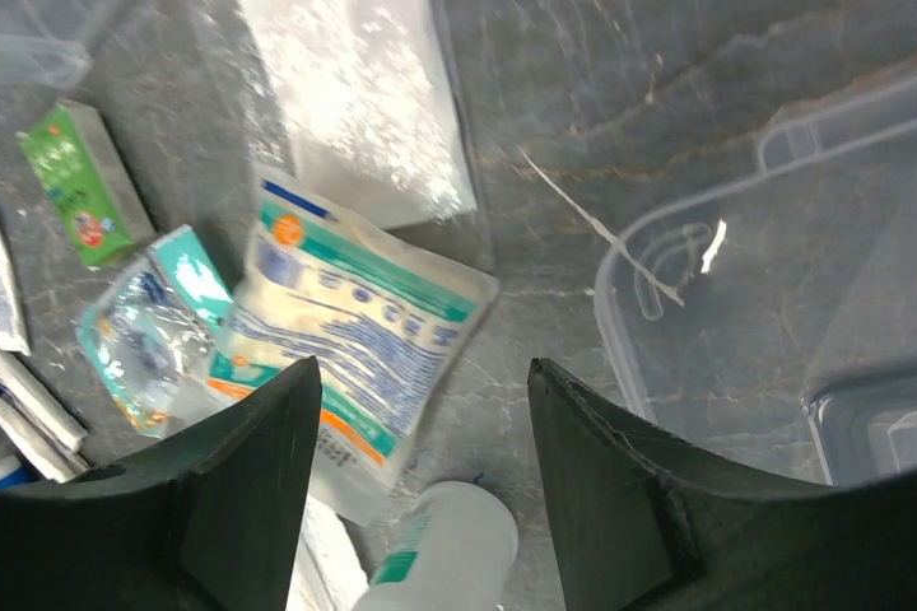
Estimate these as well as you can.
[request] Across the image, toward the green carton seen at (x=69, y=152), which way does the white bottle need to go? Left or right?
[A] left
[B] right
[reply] [A] left
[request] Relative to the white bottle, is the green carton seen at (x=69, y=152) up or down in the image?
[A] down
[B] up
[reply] [B] up
